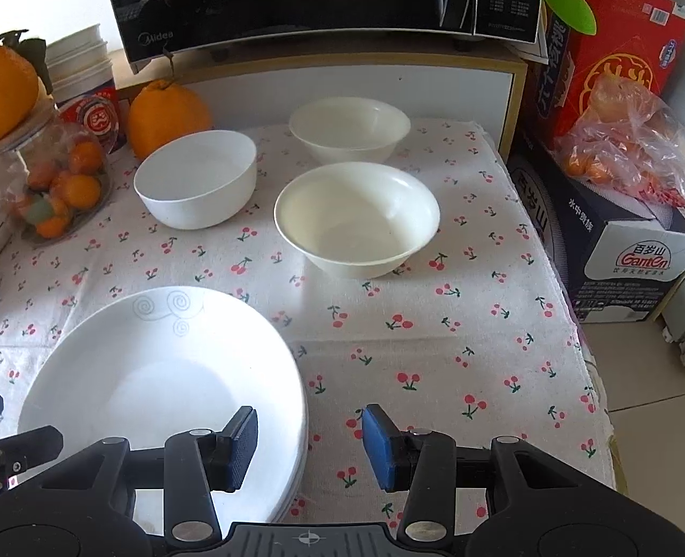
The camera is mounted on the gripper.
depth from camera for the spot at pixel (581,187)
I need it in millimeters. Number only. 508
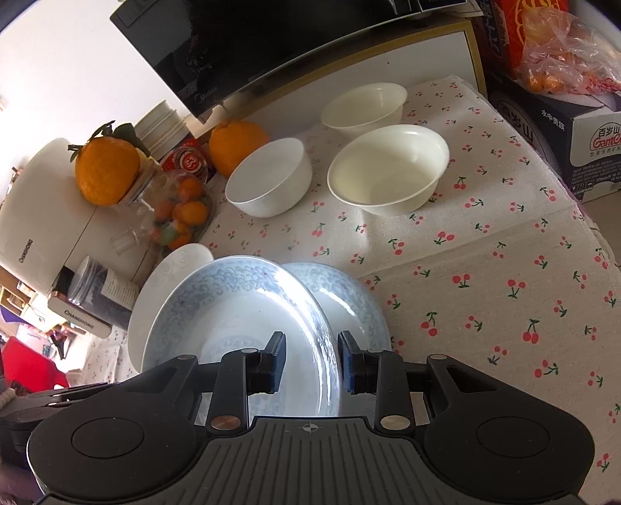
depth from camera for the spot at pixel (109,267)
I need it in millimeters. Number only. 358
